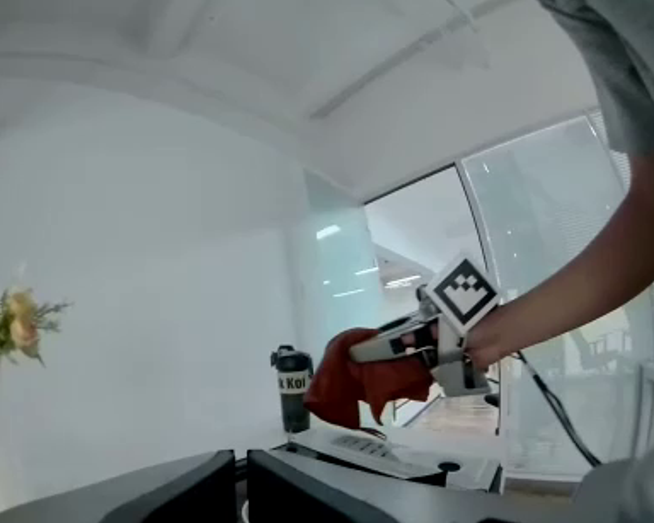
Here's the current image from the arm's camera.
The point at (143, 322) vs the point at (404, 143), which is nearer the lens? Reply in plain English.
The point at (143, 322) sits closer.
How far off is the point at (411, 133) from whoever took this picture? Reply in plain English.
That's 88.1 inches.
Compare the depth of the point at (246, 307) and the point at (360, 377). Which is farther? Reply in plain English.
The farther one is the point at (246, 307).
